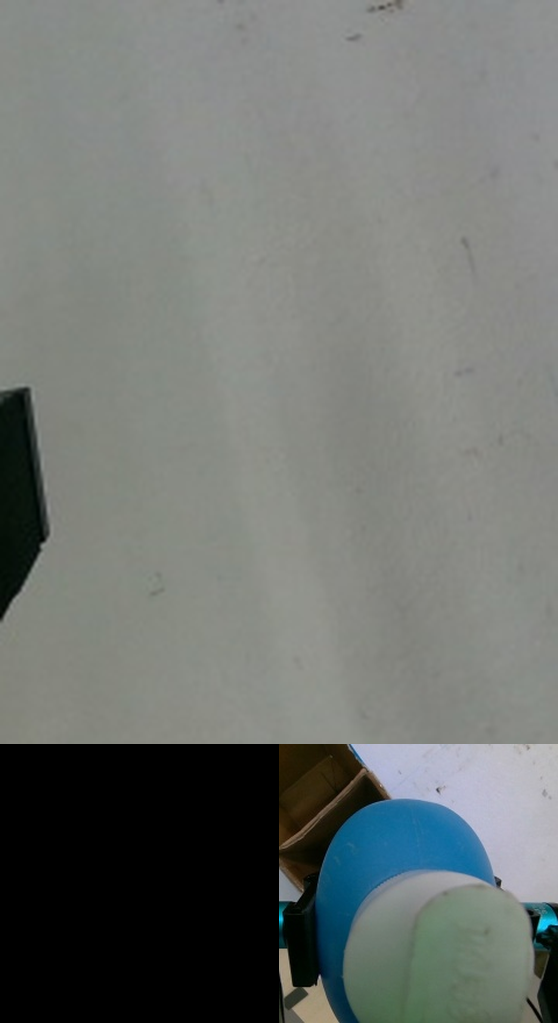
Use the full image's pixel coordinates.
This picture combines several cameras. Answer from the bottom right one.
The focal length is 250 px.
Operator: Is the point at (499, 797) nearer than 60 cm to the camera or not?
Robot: yes
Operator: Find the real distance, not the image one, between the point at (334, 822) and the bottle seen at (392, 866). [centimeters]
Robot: Straight line: 15.3 cm.
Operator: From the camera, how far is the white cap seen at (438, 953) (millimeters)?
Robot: 54 mm from the camera.
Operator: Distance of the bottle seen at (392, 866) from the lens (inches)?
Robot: 3.1 in.
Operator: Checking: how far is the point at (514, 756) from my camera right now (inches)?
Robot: The depth is 14.2 in.
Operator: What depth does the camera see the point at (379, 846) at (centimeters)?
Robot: Approximately 8.2 cm.
